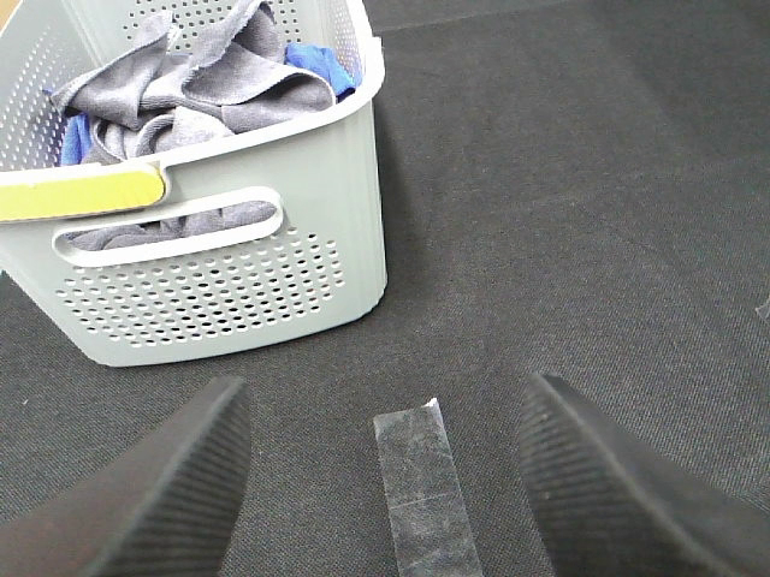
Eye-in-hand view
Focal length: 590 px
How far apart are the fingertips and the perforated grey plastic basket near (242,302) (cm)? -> 28.0 centimeters.
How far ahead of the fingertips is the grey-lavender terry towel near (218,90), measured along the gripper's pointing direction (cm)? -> 38.0 centimeters.
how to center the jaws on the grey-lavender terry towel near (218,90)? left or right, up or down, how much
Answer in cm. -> Left: 12.2 centimeters, up: 3.3 centimeters.
